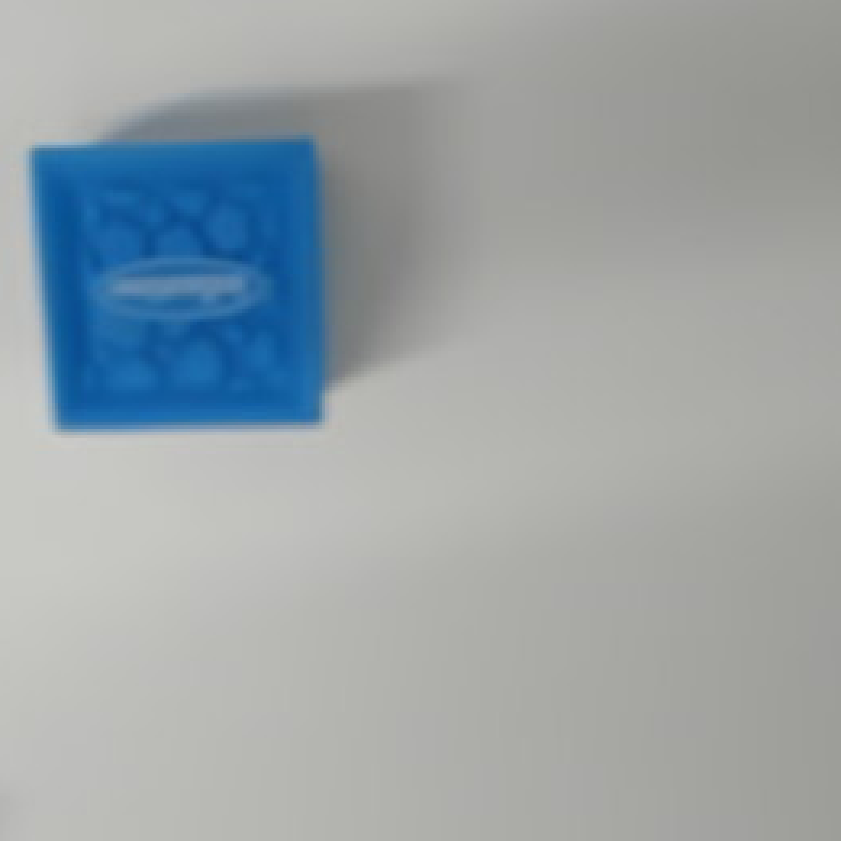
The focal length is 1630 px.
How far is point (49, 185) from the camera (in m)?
0.311
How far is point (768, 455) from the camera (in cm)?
36.9
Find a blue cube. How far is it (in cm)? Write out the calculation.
Pixel: (182, 246)
Edges: (175, 144), (186, 424)
Size in the image = sqrt((186 - 175)**2 + (424 - 144)**2) = 280 px
Physical size ~ 5.3 cm
Depth = focal length * physical size / size in the image = 1630 * 5.3 / 280 = 30.9 cm
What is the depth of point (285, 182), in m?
0.310
